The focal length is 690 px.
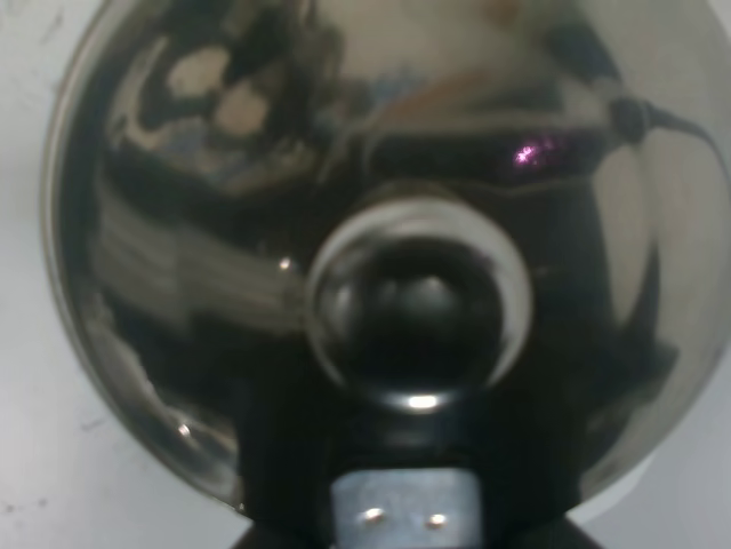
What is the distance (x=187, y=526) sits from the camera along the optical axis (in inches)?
12.63

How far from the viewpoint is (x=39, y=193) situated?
6.93 inches

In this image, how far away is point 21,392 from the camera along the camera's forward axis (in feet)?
0.714

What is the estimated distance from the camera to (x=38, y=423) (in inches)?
9.06

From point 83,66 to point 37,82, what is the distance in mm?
11

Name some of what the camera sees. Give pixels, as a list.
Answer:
- teapot (377, 229)

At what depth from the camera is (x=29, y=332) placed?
20.4cm

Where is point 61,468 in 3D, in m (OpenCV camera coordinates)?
(-0.109, 0.069, 0.250)

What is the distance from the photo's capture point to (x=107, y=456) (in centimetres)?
26.0

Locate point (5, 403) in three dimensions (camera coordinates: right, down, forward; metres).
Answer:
(-0.112, 0.039, 0.217)

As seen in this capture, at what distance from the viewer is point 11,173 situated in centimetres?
16.9

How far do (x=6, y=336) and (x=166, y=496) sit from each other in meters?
0.123

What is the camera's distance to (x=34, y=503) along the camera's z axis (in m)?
0.255
